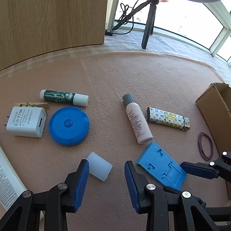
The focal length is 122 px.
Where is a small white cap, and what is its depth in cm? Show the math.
Location: (99, 168)
Opposite edges: (86, 158), (108, 174)
Apparent size = √((108 - 86)² + (174 - 158)²) = 27 px
True size ≈ 3.0 cm
Distance = focal length × true size / apparent size = 122 × 3.0 / 27 = 13.6 cm
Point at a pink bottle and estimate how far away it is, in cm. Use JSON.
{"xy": [137, 120], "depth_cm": 14.7}
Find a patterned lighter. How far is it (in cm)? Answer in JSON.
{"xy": [167, 118], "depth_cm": 16.6}
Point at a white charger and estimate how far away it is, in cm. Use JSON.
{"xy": [27, 121], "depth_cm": 12.1}
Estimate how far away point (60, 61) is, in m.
0.201
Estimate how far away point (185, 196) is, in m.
0.062
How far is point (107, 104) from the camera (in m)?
0.172
